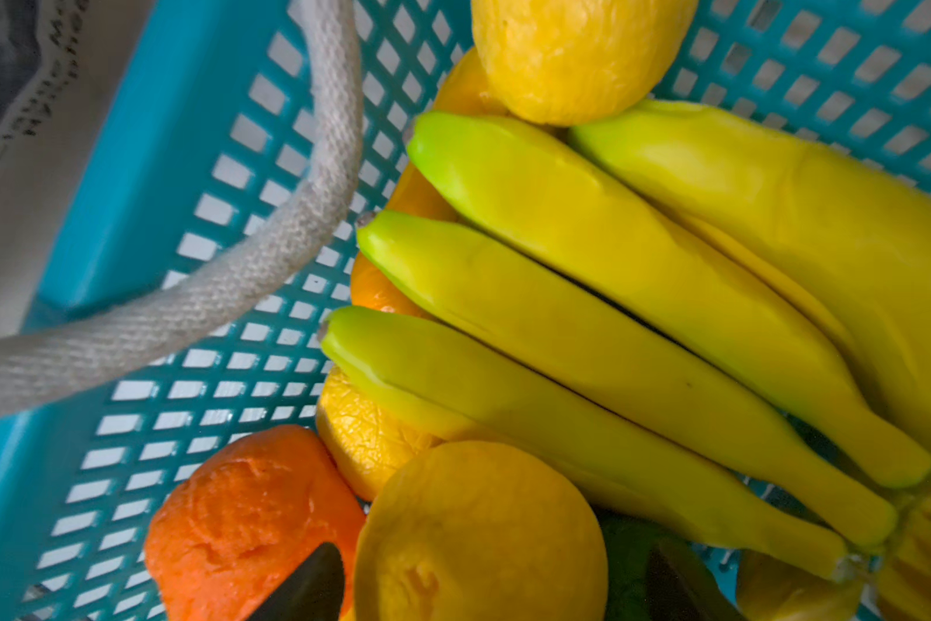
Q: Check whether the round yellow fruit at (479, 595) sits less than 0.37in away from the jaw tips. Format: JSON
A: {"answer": false}
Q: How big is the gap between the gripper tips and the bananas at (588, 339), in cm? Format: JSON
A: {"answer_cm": 6.5}
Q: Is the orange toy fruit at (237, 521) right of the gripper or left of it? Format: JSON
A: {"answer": "left"}
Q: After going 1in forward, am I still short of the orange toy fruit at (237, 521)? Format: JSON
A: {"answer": false}
